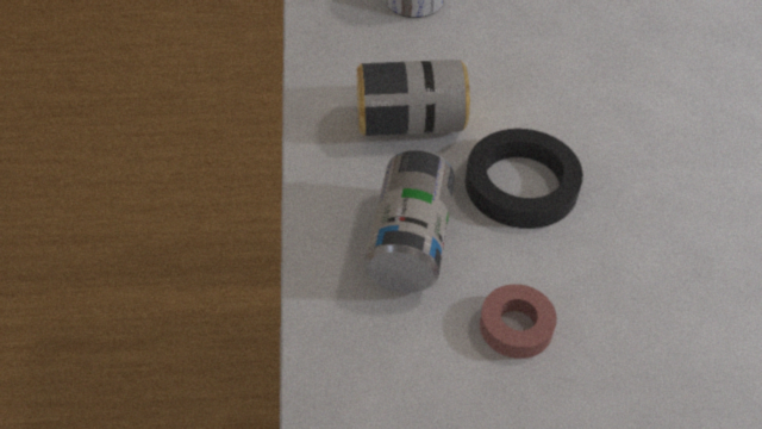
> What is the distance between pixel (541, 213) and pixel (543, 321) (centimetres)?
12
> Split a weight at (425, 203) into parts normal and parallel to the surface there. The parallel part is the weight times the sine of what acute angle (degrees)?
22
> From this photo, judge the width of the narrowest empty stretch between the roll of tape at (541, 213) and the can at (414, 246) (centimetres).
2
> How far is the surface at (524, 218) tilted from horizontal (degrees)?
89
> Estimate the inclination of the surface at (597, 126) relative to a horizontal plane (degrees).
0
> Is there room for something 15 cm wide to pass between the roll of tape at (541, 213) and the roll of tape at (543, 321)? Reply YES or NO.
NO.
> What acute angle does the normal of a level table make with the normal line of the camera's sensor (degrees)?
40
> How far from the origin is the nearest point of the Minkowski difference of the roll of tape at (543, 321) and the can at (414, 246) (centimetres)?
4
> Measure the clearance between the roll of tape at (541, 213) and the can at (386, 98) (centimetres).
2
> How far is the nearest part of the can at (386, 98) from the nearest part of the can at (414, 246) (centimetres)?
6
